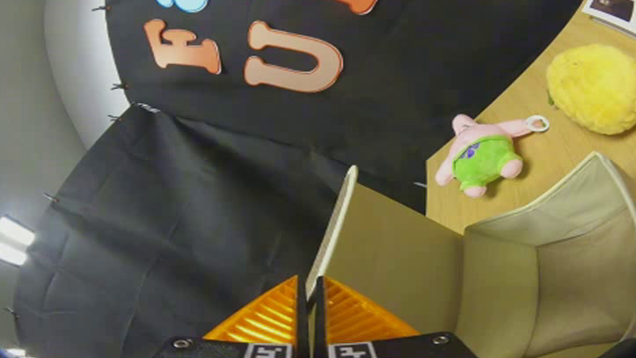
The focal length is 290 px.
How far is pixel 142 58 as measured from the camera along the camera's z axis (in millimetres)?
834

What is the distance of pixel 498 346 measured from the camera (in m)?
0.209

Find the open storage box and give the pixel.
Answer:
(558, 273)

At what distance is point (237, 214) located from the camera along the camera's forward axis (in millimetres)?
966

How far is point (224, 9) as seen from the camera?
648 millimetres

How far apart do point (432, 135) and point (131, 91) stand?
1211 mm

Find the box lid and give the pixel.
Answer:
[331,229]

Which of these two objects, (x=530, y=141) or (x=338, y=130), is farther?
(x=338, y=130)

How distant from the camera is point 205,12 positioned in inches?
25.93

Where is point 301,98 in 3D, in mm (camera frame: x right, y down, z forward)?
(-53, -296, 895)

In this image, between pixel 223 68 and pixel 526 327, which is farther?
pixel 223 68

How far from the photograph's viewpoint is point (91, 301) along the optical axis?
23.54 inches

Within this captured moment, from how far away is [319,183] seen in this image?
115.1 cm

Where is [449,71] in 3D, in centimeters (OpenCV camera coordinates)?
(35.2, -32.8, 66.5)

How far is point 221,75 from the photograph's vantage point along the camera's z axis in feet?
2.836

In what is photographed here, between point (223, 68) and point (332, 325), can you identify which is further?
point (223, 68)

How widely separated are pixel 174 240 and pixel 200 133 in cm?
50.7

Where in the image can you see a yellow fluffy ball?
(598,88)

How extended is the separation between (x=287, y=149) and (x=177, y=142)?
44.0 cm

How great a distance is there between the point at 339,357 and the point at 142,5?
106.3 cm
